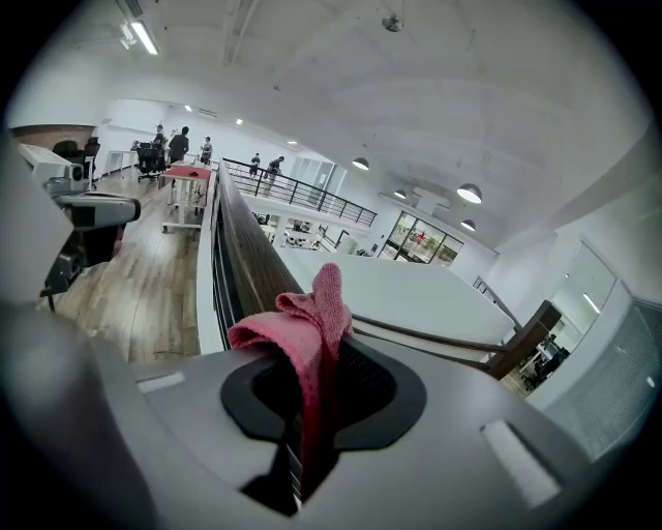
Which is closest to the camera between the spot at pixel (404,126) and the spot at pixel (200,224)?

spot at pixel (200,224)

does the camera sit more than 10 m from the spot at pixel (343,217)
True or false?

false

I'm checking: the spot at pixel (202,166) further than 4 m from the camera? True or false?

false

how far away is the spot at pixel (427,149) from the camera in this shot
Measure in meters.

2.85

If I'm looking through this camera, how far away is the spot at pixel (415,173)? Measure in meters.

4.24

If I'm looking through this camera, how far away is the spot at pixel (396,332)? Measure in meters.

1.23

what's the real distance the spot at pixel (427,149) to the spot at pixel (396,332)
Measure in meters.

3.98

